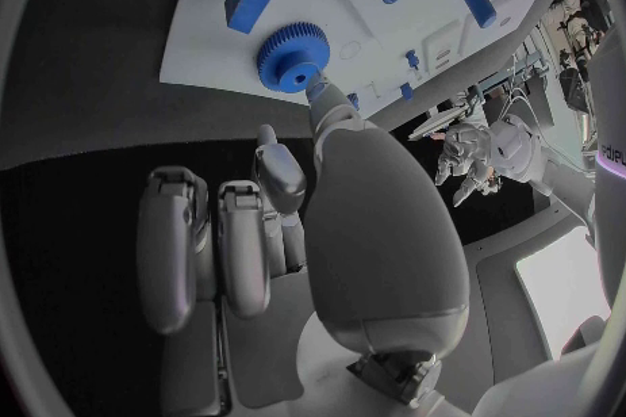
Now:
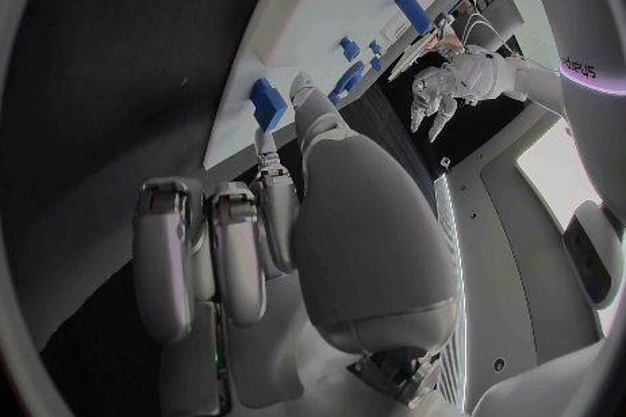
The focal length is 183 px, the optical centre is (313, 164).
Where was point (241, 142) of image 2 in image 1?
[218, 77]
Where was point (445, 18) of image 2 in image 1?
[478, 95]
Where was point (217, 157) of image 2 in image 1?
[182, 76]
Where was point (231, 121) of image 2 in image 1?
[204, 17]
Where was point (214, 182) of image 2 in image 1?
[182, 125]
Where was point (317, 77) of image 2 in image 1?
[336, 46]
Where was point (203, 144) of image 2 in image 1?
[165, 37]
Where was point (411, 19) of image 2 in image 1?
[470, 3]
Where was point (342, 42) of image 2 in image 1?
out of view
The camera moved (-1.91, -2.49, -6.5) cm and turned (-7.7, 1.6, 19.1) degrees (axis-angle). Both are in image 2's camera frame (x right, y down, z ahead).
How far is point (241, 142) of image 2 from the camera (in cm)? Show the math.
Same point in image 1: (218, 77)
Lens distortion: too large to triangulate
Estimated depth ≈ 18.4 cm
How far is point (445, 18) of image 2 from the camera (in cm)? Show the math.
Same point in image 1: (478, 95)
Lens distortion: too large to triangulate
Estimated depth ≈ 97.4 cm
